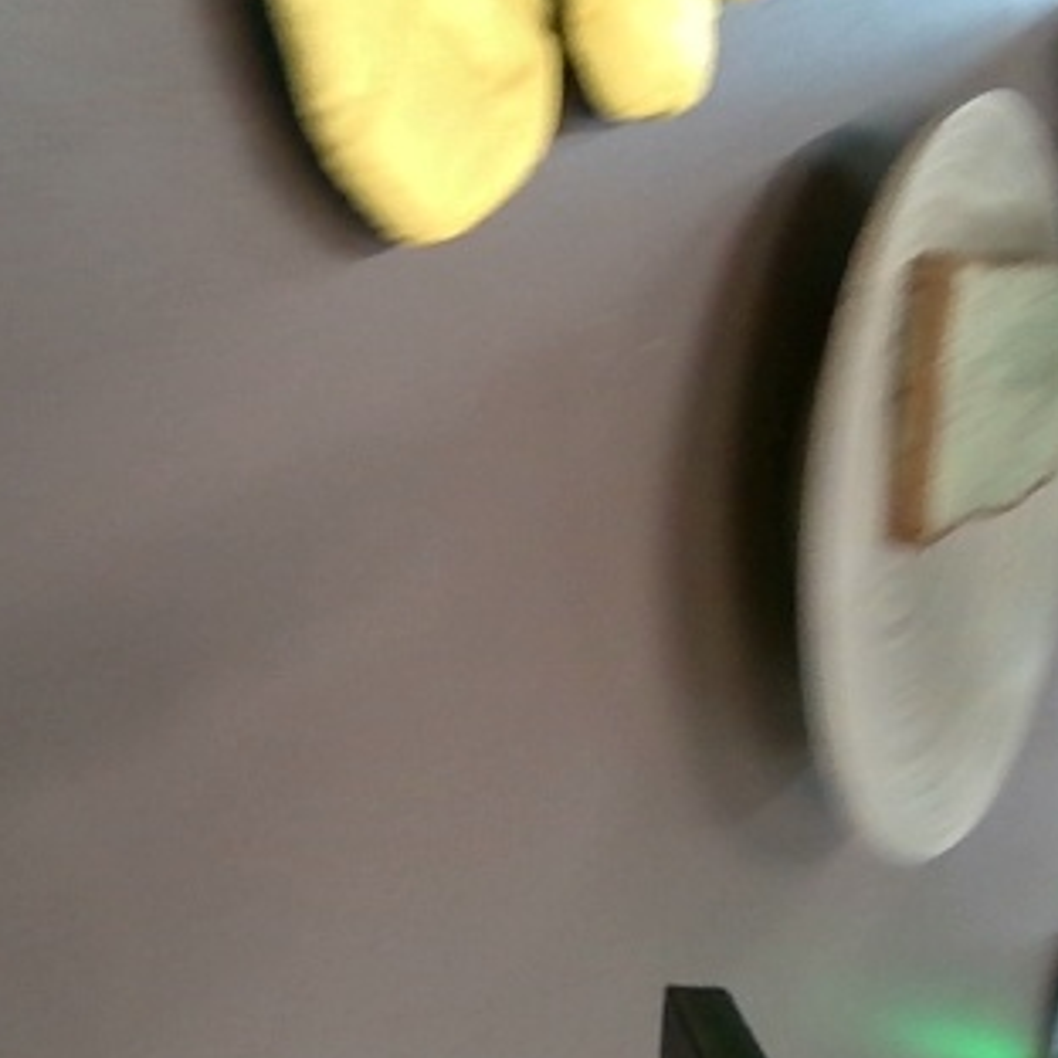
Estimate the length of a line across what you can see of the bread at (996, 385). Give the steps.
Actual size ~ 10.8 cm
Edges: (984, 514), (1008, 258)
Size in pixels = sqrt((1008 - 984)**2 + (514 - 258)**2) = 257 px
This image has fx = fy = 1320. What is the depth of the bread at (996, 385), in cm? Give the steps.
Depth = focal length * actual size / size in pixels = 1320 * 10.8 / 257 = 55.5 cm
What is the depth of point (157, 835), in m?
0.27
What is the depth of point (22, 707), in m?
0.25
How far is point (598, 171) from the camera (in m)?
0.37
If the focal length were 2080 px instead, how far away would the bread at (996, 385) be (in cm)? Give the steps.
Depth = focal length * actual size / size in pixels = 2080 * 10.8 / 257 = 87.4 cm
